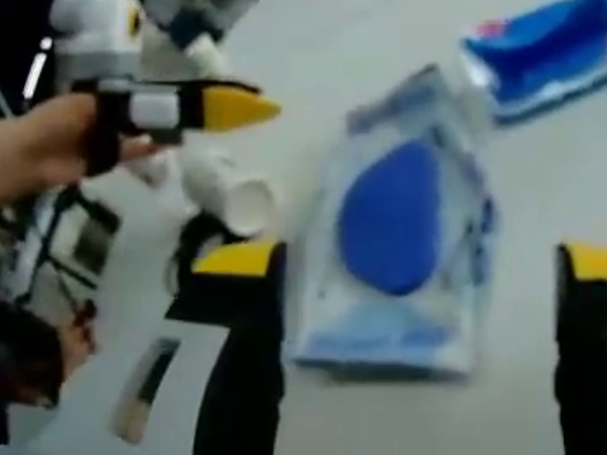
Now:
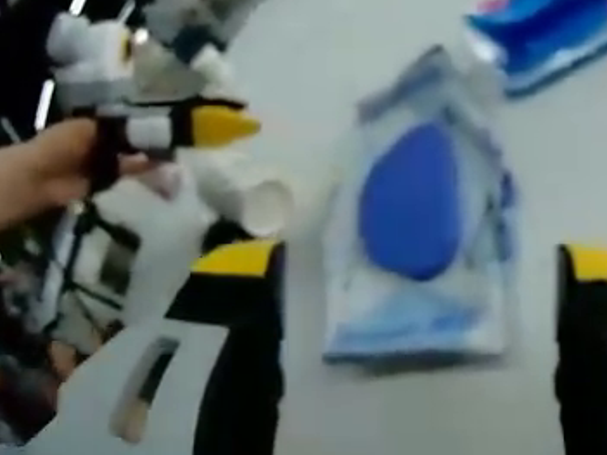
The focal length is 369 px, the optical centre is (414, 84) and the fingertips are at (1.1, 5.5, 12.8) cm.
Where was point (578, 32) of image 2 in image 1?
[573, 65]
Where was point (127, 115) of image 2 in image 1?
[131, 91]
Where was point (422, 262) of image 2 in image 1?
[398, 277]
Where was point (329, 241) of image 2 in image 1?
[309, 248]
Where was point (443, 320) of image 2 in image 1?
[414, 336]
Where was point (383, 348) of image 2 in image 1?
[353, 357]
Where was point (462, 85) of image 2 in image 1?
[453, 107]
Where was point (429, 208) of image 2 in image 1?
[410, 225]
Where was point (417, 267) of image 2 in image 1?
[393, 282]
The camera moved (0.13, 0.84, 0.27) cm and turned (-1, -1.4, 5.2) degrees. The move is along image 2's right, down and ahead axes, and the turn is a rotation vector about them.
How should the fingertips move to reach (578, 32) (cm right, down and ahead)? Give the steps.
In image 1: (573, 65)
Lens distortion: too large to triangulate
Depth ≈ 23.7 cm
Right of the camera ≈ 11.4 cm
Down from the camera ≈ -3.7 cm
Offset = (right, down, depth) − fingertips = (11.4, -3.7, 23.7) − (1.1, 5.5, 12.8) = (10.3, -9.2, 10.9) cm
Is that point where the fingertips would close? no
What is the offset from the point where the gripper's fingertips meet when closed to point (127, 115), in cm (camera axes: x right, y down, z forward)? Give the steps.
In image 1: (131, 91)
Lens distortion: too large to triangulate
Depth ≈ 20.7 cm
Right of the camera ≈ -20.9 cm
Down from the camera ≈ 2.2 cm
Offset = (right, down, depth) − fingertips = (-20.9, 2.2, 20.7) − (1.1, 5.5, 12.8) = (-22.0, -3.3, 7.9) cm
Is that point where the fingertips would close? no
